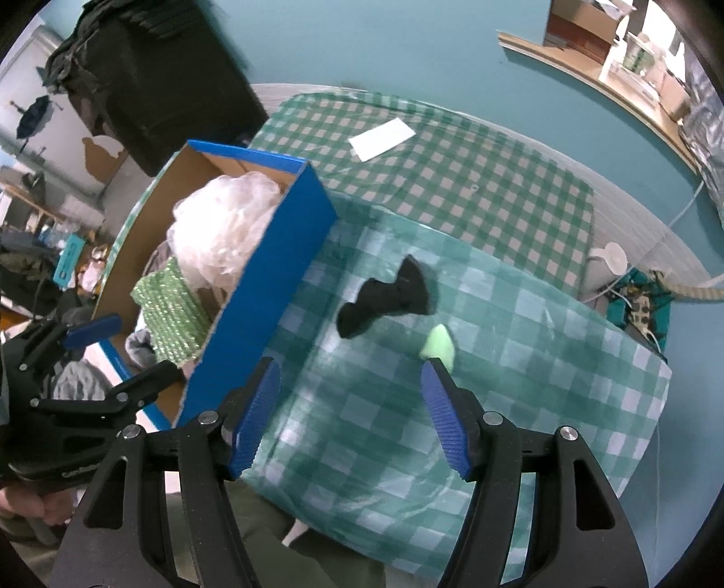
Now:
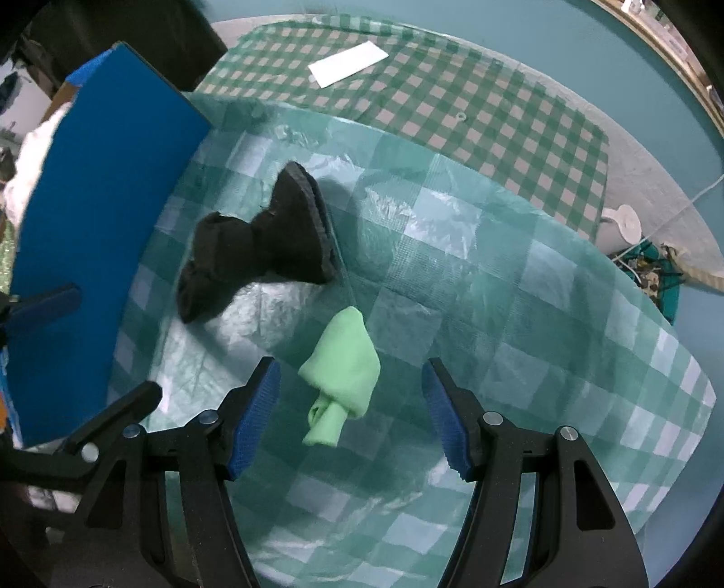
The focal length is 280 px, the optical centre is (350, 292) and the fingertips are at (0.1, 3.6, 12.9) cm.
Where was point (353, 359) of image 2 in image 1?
[443, 348]
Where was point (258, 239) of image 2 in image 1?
[400, 293]
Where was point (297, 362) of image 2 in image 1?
[414, 353]
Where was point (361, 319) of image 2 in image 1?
[445, 330]
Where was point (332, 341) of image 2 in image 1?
[433, 339]
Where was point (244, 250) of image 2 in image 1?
[395, 298]
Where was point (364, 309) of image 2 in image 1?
[446, 325]
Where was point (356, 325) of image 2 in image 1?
[444, 332]
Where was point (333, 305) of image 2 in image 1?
[430, 325]
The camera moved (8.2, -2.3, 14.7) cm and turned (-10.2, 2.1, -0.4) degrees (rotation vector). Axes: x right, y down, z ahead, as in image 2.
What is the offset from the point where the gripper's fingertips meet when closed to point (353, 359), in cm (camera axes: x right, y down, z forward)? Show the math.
Match in image 1: (443, 348)
Lens distortion: too large to triangulate
Depth by eye ≈ 11.9 cm
Right of the camera = (x − centre x) × depth ÷ focal length = (353 − 350) × 11.9 ÷ 280 = 0.1 cm
Down from the camera = (y − centre y) × depth ÷ focal length = (359 − 292) × 11.9 ÷ 280 = 2.8 cm
From the fingertips = (right, down, depth) − fingertips = (0.1, 2.8, 11.9) − (0.1, 3.6, 12.9) = (0.0, -0.8, -1.0) cm
Is that point where the fingertips would close? yes
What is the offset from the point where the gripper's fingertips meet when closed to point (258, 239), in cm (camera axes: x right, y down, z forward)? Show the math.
Match in image 1: (400, 293)
Lens distortion: small
With the camera's turn undone = (400, 293) rotated by (10.2, -2.1, 0.4) degrees = (390, 243)
Shift in x = 390 − 258 = 132 px
Pixels from centre = 390 − 350 = 40 px
Depth = (focal length × move right − pixels from centre × move ahead) ÷ shift = (280 × 8.2 − 40 × 14.7) ÷ 132 = (2296 − 588) ÷ 132 = 1708 ÷ 132 = 12.9 cm
Right of the camera ≈ -4.5 cm
Down from the camera ≈ -2.6 cm
From the fingertips = (right, down, depth) − fingertips = (-4.5, -2.6, 12.9) − (0.1, 3.6, 12.9) = (-4.6, -6.2, 0.0) cm
Is that point where the fingertips would close? no
